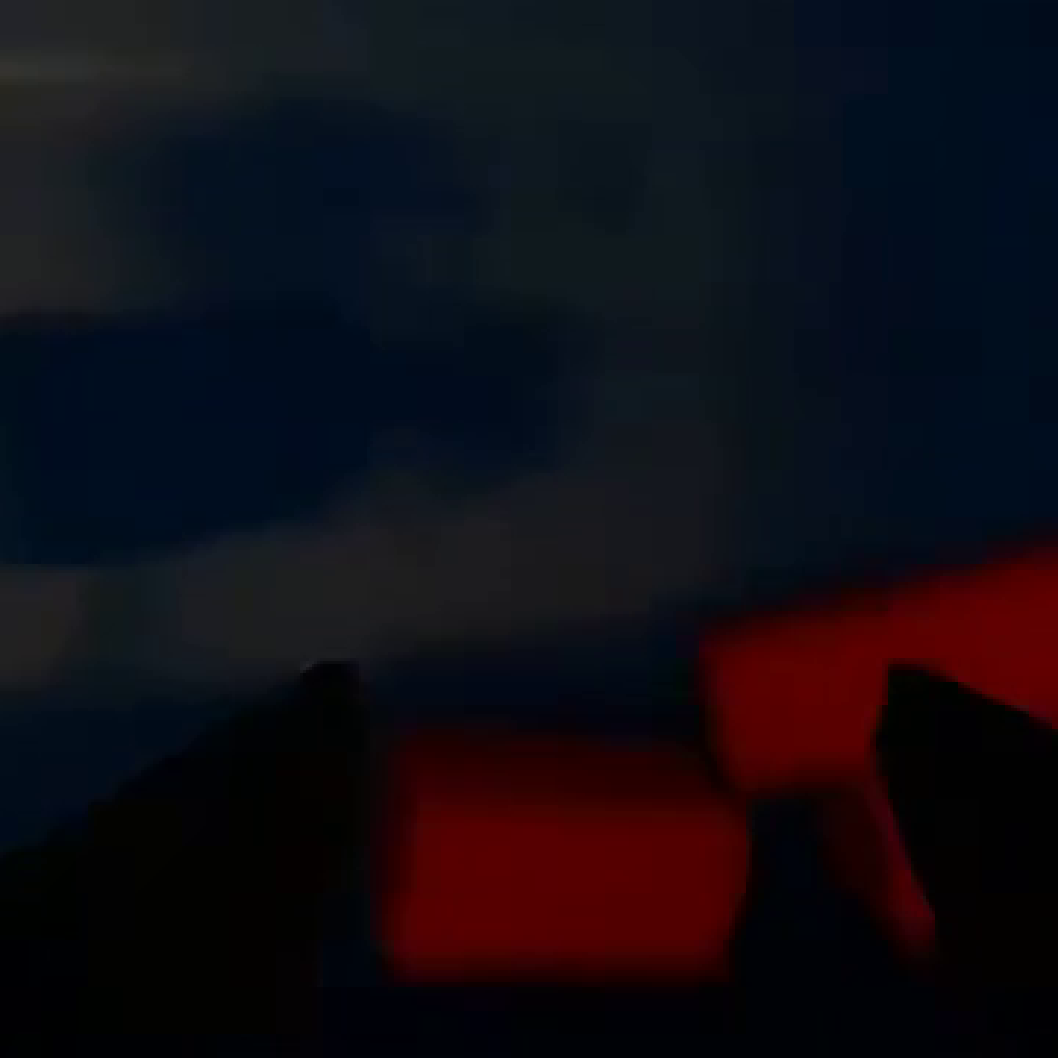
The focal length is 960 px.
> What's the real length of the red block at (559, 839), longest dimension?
6.6 cm
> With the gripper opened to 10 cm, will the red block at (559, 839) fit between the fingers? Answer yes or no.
Yes
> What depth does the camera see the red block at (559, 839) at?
16.4 cm
